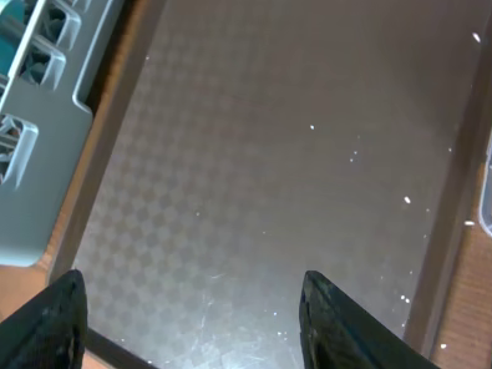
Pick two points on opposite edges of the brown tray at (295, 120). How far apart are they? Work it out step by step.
True size ≈ 30.5 cm
Edges: (112, 97), (471, 193)
Apparent size = √((471 − 112)² + (193 − 97)²) = 372 px
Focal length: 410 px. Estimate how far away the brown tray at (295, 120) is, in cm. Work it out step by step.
Depth = focal length × true size ÷ apparent size = 410 × 30.5 ÷ 372 = 33.6 cm
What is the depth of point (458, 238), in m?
0.25
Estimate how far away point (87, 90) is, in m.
0.41
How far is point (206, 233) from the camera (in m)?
0.33
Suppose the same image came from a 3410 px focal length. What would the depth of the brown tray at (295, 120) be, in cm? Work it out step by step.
Depth = focal length × true size ÷ apparent size = 3410 × 30.5 ÷ 372 = 279.6 cm
